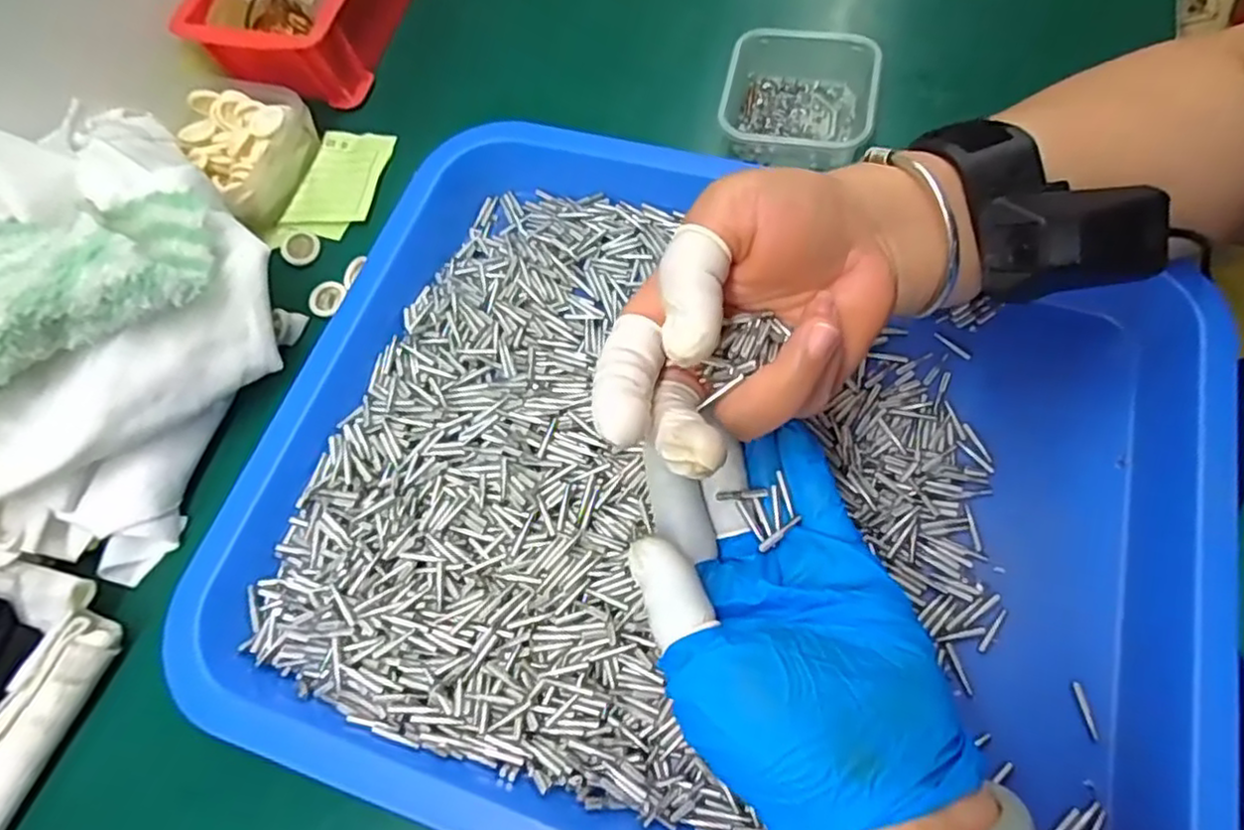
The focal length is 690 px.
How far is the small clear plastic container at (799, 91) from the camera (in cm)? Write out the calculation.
Edge pixels: (720, 99), (878, 99)
True span ≈ 8.6 cm
Span in pixels = 878 - 720 = 158 px
Depth = focal length · true span / span in pixels = 690 · 8.6 / 158 = 37.6 cm
